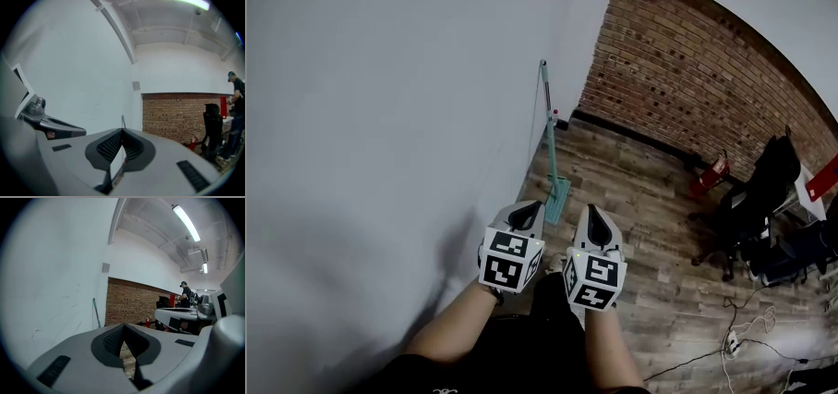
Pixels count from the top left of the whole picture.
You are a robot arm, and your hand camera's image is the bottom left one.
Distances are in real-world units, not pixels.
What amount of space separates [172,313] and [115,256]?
161.5 centimetres

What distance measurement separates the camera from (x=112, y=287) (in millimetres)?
1499

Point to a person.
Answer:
(186, 294)

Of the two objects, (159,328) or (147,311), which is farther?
(147,311)

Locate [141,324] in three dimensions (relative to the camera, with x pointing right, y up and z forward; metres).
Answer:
(0.612, -0.991, 1.818)

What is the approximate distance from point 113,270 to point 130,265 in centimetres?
45.7

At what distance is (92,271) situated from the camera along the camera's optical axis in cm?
42.4

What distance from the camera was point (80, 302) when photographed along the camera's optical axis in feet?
0.879

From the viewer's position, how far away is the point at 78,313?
0.241 meters

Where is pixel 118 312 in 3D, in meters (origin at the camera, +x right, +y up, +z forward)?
(-0.145, -0.496, 1.605)

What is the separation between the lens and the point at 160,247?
5.478 feet

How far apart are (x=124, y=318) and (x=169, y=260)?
312.4 cm

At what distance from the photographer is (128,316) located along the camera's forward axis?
1.710 m

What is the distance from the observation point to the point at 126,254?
4.521 ft

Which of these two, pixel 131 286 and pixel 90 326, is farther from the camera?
pixel 131 286

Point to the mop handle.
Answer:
[95, 313]

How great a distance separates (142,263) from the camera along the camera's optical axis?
1.551m

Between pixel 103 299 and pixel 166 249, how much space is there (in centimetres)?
300.1

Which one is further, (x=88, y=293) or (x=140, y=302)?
(x=140, y=302)
